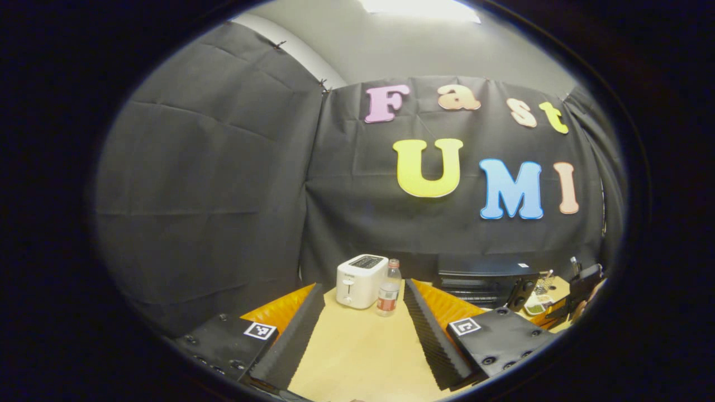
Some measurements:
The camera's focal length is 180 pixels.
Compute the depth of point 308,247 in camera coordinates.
~100.1cm
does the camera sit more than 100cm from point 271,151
No
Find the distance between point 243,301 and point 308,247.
~52.9cm
